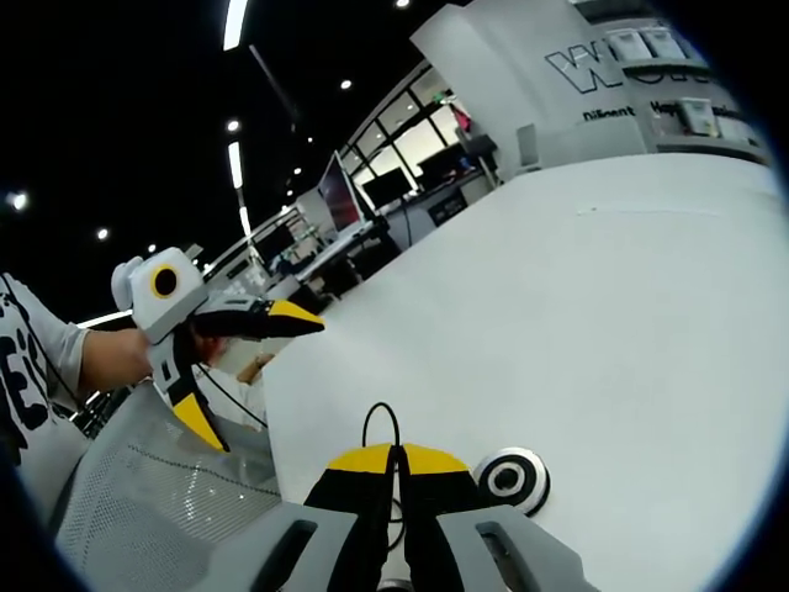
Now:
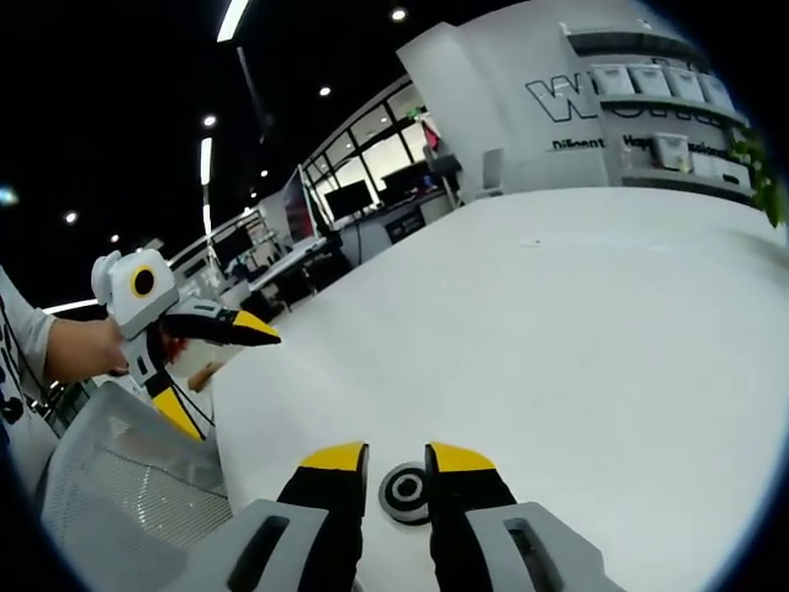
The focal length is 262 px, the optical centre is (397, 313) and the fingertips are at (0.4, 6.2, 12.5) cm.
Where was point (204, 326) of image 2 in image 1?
[237, 321]
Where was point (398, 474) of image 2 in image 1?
[493, 463]
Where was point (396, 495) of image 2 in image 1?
[492, 488]
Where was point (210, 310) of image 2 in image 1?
[242, 303]
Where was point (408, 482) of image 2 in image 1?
[507, 473]
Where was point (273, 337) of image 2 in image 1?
[315, 324]
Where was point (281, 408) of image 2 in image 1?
[334, 400]
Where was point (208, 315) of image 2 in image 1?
[241, 308]
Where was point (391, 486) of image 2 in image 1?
[486, 478]
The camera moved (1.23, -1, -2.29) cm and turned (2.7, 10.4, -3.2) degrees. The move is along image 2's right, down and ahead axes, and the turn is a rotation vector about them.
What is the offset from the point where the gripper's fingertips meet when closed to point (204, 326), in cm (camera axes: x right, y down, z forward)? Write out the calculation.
Match in image 1: (237, 321)
Lens distortion: too large to triangulate
Depth by eye ≈ 19.2 cm
Right of the camera ≈ -17.7 cm
Down from the camera ≈ 1.2 cm
Offset = (right, down, depth) - fingertips = (-17.7, 1.2, 19.2) - (0.4, 6.2, 12.5) = (-18.1, -5.0, 6.7) cm
If I closed now, would that point be between the fingertips? no
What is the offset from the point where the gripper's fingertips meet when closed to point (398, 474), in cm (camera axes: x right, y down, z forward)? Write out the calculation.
Match in image 1: (493, 463)
Lens distortion: too large to triangulate
Depth by eye ≈ 14.6 cm
Right of the camera ≈ 0.1 cm
Down from the camera ≈ 10.4 cm
Offset = (right, down, depth) - fingertips = (0.1, 10.4, 14.6) - (0.4, 6.2, 12.5) = (-0.3, 4.2, 2.1) cm
If I closed now, would that point be between the fingertips? no
